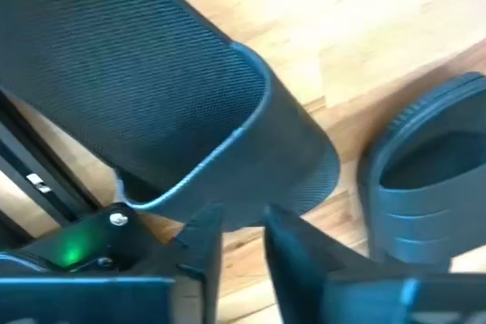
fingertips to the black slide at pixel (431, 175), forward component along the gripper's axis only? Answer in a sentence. For the fingertips to be even with the black slide at pixel (431, 175), the arm must advance 10.7 centimeters.
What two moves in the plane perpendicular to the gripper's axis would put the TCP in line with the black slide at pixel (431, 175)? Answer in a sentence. Aligning the claw with the black slide at pixel (431, 175) in the tool frame takes 15.0 centimeters to the right and 2.8 centimeters down.
